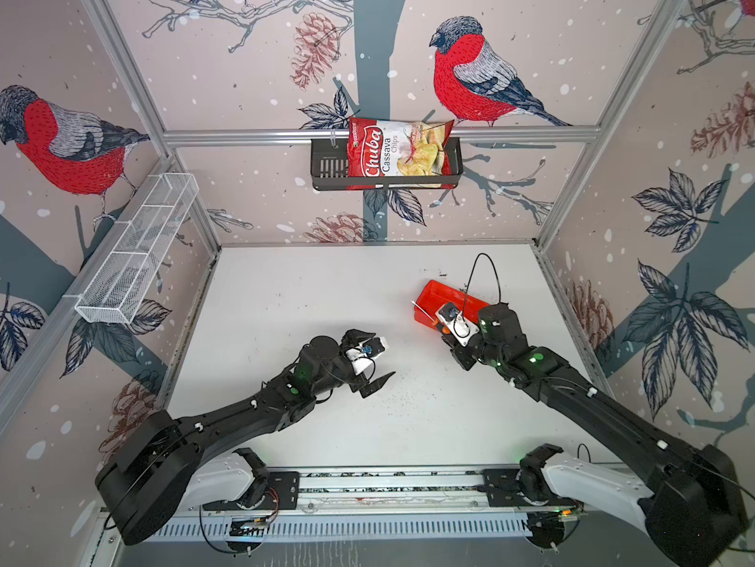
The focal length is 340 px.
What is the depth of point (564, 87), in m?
0.876
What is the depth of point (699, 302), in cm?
68.5
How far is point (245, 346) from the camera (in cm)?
98.7
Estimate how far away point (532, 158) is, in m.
1.026
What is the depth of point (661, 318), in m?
0.774
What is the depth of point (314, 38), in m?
0.803
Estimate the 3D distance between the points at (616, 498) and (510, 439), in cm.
32.3
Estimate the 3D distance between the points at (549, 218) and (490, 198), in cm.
23.9
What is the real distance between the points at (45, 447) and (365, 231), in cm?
97.4
